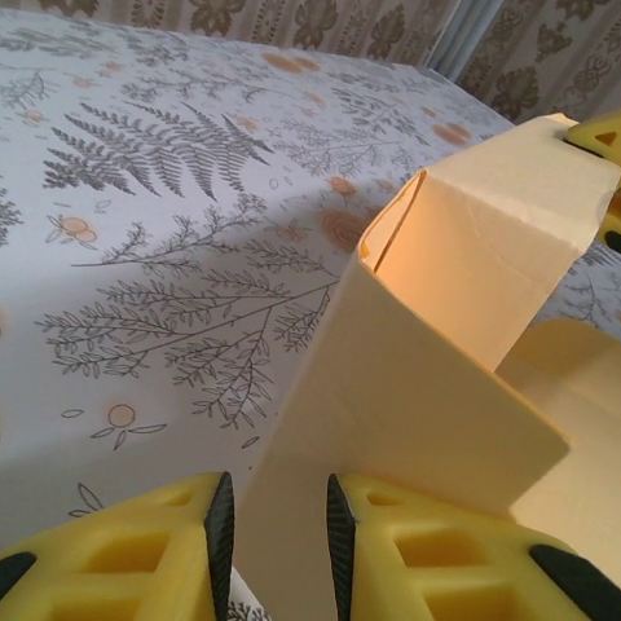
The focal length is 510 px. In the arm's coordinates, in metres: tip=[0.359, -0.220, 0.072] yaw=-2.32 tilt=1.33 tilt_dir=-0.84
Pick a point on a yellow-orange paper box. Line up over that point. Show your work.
Yellow-orange paper box: pixel (399, 400)
Where the gripper would land: (204, 604)
Gap right in the picture ~ 0.009 m
Gap up in the picture ~ 0.003 m
Picture right, in the arm's axes = (cos(yaw), sin(yaw)) = (cos(-2.32), sin(-2.32)) = (-0.681, -0.732)
Picture up, in the arm's axes = (-sin(yaw), cos(yaw)) = (0.732, -0.681)
Move = gap right * picture right + gap up * picture up = 0.009 * (-0.681, -0.732) + 0.003 * (0.732, -0.681) = (-0.004, -0.009) m
New position = tip + move = (0.359, -0.220) + (-0.004, -0.009) = (0.355, -0.229) m
Length of the move = sqrt((-0.004)**2 + (-0.009)**2) = 0.010 m
Lined up before the move (within 0.02 m)? 0.010 < 0.02, so yes
